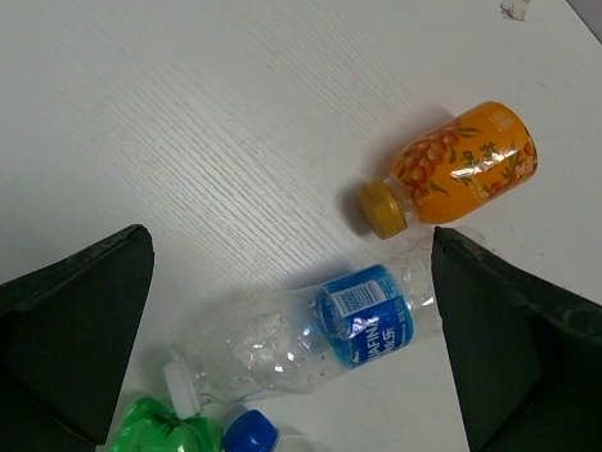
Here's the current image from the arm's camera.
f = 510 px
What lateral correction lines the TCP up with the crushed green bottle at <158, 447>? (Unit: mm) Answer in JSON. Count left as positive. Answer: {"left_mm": 74}
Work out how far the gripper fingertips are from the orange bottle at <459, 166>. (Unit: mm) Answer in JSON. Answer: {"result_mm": 204}
